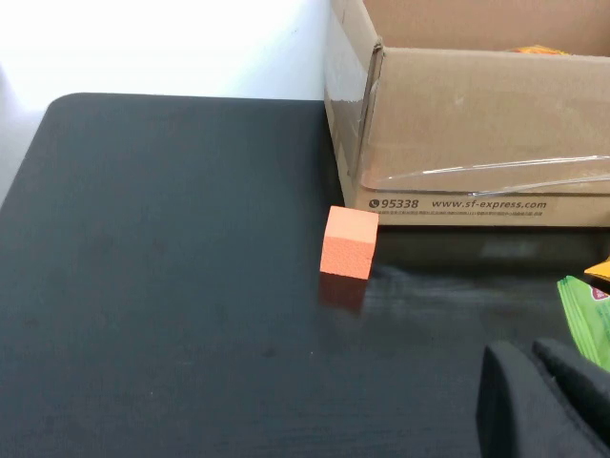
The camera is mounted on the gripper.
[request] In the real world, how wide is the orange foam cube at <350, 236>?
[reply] 3.6 cm
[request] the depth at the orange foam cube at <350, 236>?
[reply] 41.7 cm
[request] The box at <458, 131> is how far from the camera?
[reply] 41.7 cm
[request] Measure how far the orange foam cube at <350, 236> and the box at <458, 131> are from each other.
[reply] 10.9 cm
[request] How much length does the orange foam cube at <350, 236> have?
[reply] 5.1 cm
